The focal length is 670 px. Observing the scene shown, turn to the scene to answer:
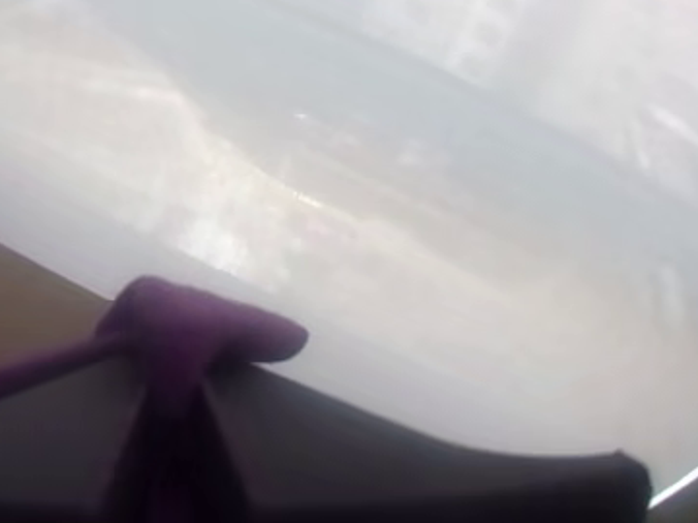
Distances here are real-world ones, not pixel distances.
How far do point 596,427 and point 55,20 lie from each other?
84.9cm

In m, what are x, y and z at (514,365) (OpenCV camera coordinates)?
(0.210, 0.130, 0.810)

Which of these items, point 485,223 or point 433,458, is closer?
point 433,458

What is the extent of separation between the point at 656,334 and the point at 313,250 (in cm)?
42.6

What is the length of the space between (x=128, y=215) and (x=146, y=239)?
0.126ft

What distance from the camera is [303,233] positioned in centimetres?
75.5

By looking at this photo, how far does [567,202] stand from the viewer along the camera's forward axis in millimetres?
656

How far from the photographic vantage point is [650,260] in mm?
673

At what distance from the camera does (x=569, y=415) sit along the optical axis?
33.29 inches

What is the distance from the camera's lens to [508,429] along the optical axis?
2.911ft

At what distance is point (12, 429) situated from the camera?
0.182 feet

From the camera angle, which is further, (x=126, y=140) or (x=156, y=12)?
(x=126, y=140)

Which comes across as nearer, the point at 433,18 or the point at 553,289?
the point at 433,18

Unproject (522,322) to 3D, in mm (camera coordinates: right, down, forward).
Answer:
(206, 73, 766)

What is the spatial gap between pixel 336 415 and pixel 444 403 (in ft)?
2.77

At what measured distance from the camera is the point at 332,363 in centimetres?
88.2

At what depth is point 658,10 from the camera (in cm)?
51.3

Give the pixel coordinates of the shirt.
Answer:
(196, 326)
